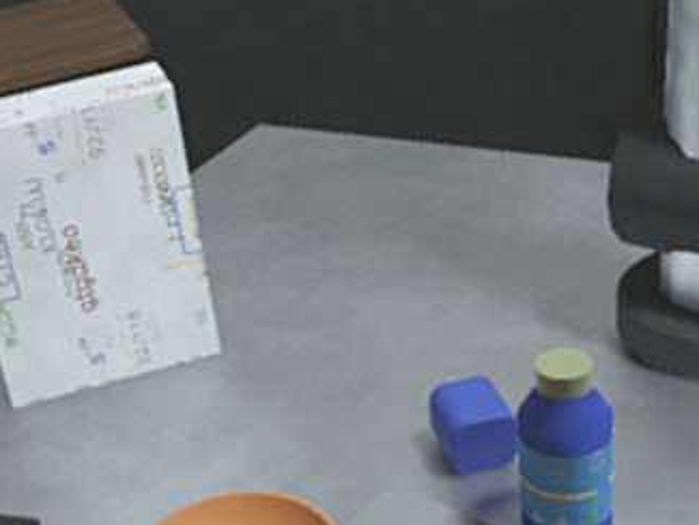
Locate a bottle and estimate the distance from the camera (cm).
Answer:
[566, 455], 69.3 cm

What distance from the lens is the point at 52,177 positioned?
844mm

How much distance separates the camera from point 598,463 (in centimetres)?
70.1

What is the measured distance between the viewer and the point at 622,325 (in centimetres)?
89.4

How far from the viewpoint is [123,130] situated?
84.8 cm

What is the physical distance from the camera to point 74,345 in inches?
35.53

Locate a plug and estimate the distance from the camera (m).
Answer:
[474,424], 0.774 m

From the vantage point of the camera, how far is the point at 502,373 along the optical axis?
0.89 m
